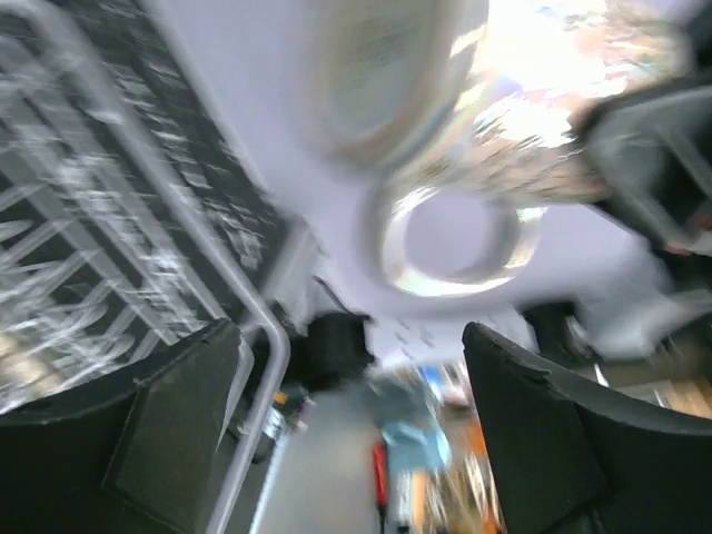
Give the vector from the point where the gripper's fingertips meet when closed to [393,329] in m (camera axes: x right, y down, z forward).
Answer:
(0.043, 0.048, 0.350)

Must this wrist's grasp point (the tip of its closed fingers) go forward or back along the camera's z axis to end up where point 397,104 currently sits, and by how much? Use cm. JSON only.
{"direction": "back", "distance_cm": 1.9}

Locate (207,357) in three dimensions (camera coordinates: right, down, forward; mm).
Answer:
(-40, 23, 116)

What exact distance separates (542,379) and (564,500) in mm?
24

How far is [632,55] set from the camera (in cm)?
13.1

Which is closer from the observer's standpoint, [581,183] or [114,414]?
[114,414]

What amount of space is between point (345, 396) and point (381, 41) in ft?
2.158

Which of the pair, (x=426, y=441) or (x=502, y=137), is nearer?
(x=502, y=137)

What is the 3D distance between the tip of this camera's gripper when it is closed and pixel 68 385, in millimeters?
286

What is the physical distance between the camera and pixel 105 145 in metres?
0.409

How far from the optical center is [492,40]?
116 millimetres

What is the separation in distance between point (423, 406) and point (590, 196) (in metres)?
0.663

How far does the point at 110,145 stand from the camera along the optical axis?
0.415 m

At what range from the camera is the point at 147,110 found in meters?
0.472

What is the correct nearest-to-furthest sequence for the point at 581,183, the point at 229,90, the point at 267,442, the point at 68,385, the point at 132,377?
the point at 132,377 → the point at 581,183 → the point at 68,385 → the point at 267,442 → the point at 229,90

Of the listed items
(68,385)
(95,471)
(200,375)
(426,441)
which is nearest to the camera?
(95,471)

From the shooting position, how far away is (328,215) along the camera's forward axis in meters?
0.765

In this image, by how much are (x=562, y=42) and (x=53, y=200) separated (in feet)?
1.249

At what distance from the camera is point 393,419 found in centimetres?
78.7

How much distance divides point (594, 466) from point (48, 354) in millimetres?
364

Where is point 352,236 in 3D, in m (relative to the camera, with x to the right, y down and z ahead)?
(-0.010, -0.063, 0.790)

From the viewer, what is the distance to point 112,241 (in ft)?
1.279

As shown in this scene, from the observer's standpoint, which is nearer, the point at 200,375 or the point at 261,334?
the point at 200,375

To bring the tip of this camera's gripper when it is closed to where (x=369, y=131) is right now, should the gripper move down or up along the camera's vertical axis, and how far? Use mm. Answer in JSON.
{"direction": "up", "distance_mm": 63}

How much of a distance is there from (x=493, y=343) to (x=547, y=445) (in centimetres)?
3.8

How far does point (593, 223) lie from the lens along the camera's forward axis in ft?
2.172

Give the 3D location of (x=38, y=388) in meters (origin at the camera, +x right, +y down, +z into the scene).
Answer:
(-0.226, 0.083, 0.304)
